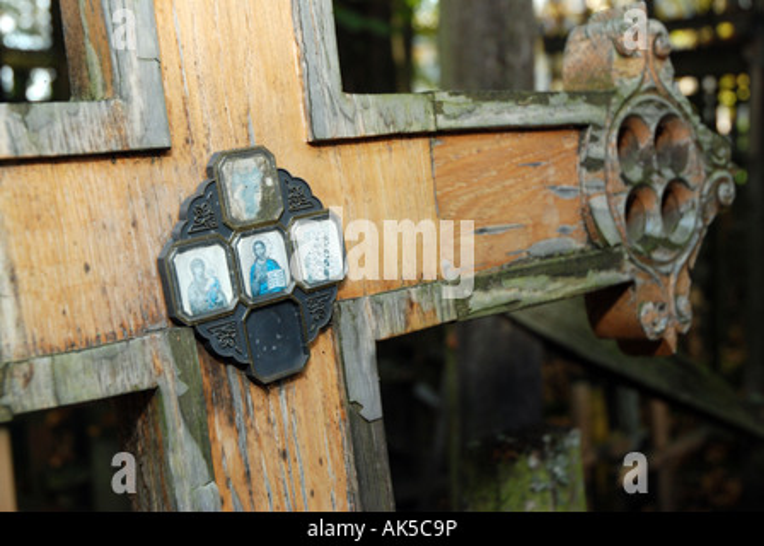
Find the true width of the quatrefoil metal ornament seen at (254, 265).
Approximately 0.081 m
Planning a pinch grasp on the small framed portrait seen at (249, 188): how wide is it?
Approximately 0.026 m
